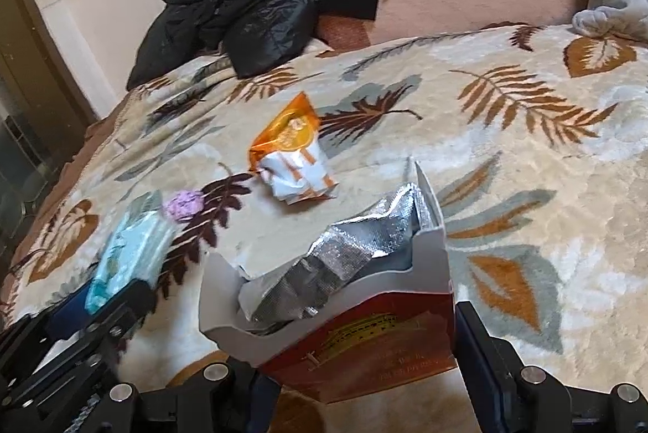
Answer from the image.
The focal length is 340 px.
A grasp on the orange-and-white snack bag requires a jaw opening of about 0.050 m.
